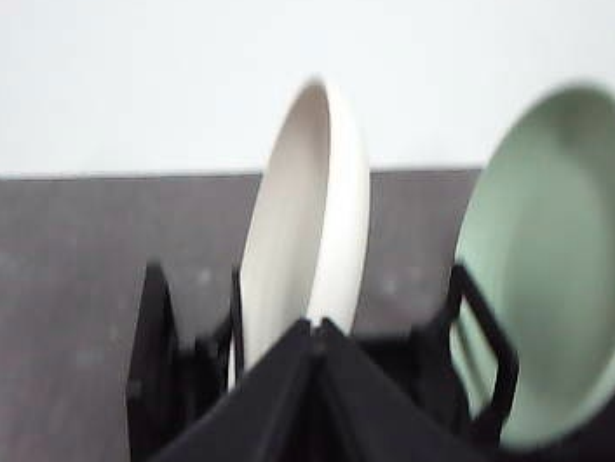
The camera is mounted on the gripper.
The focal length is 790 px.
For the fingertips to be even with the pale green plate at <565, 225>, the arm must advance 32 cm.
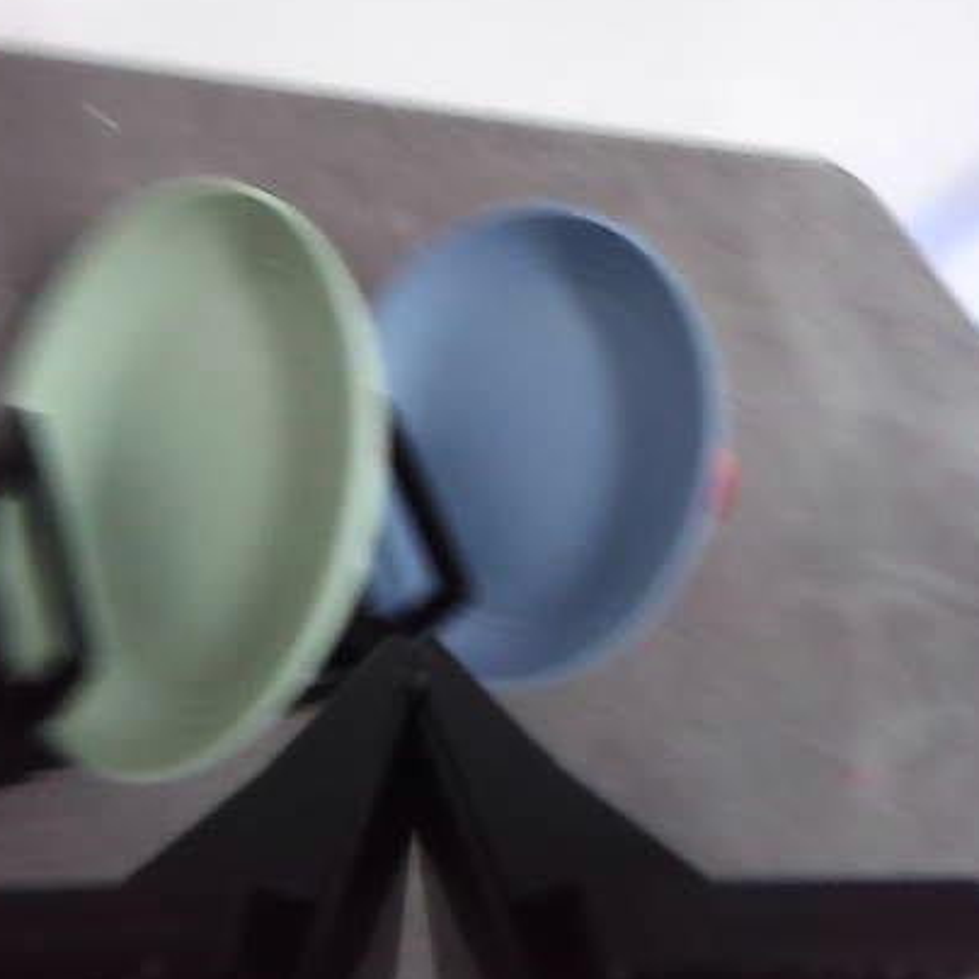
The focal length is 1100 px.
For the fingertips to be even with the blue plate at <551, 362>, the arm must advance 36 cm.
